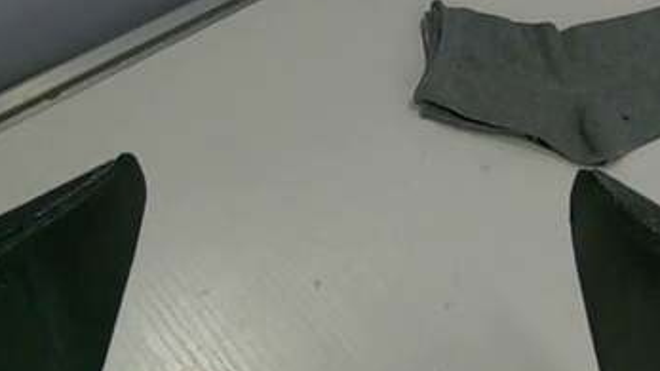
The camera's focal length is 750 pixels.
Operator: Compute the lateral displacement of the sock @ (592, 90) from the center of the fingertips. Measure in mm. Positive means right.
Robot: +127
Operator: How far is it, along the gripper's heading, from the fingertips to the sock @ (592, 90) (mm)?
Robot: 205
